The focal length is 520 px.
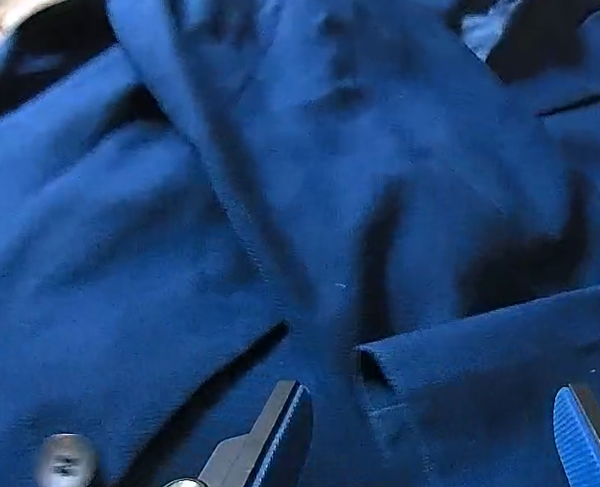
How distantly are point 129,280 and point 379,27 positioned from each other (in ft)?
0.517

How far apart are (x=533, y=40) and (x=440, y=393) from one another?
223 mm

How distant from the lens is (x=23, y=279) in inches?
6.04

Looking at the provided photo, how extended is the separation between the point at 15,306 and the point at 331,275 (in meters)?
0.101

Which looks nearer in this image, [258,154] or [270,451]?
[270,451]

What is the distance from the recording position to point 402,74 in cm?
21.5

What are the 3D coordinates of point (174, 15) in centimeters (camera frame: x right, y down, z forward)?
(-6.3, -10.4, 22.1)

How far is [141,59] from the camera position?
211 mm

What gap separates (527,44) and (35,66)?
26.7 centimetres

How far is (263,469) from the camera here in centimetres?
8.3

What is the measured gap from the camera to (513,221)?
162 millimetres

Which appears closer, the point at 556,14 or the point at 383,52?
the point at 383,52

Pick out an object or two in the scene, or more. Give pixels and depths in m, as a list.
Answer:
- folded cuff (522, 344): 0.125 m

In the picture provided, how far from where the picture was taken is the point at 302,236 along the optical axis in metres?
0.153

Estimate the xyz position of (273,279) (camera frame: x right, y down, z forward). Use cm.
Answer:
(-0.8, 1.0, 14.8)

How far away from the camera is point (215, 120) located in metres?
0.181

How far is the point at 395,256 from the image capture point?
0.150 meters

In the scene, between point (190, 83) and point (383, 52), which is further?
point (383, 52)
